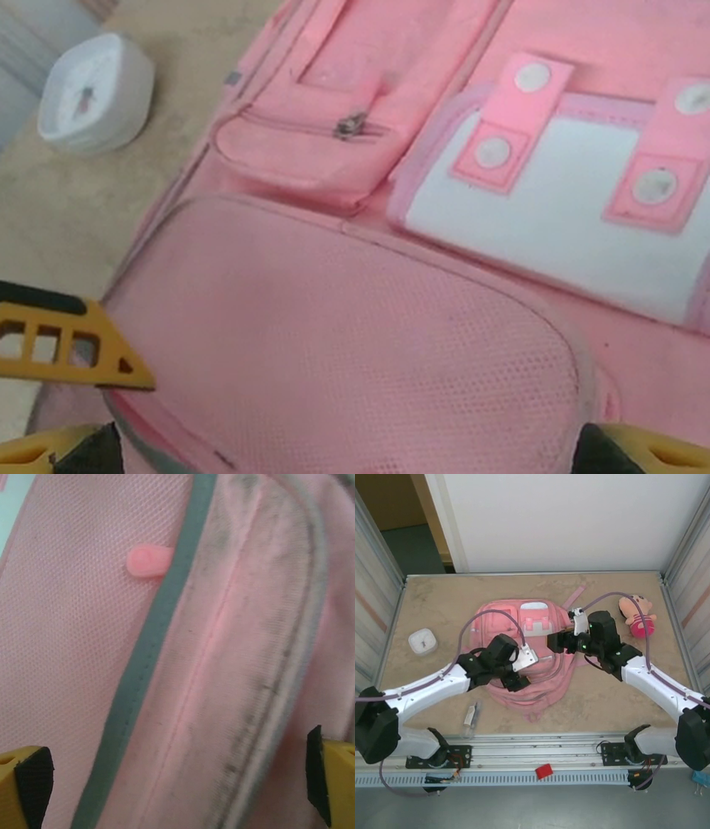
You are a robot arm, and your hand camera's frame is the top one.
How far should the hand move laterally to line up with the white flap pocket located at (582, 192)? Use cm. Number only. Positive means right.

7.6

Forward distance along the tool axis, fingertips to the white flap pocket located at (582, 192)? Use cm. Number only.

12.8

